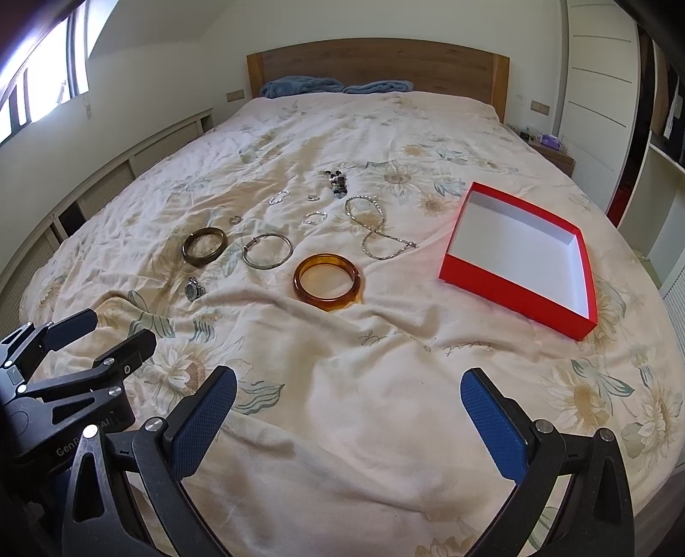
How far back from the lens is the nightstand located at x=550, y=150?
approximately 1182 mm
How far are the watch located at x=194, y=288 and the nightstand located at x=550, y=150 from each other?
approximately 2013 mm
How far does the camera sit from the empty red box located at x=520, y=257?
approximately 312 mm
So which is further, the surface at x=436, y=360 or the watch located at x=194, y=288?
the watch located at x=194, y=288
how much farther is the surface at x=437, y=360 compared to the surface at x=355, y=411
approximately 30 mm
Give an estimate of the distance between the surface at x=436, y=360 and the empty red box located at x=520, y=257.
approximately 216 mm
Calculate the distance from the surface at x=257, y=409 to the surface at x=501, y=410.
approximately 174 mm
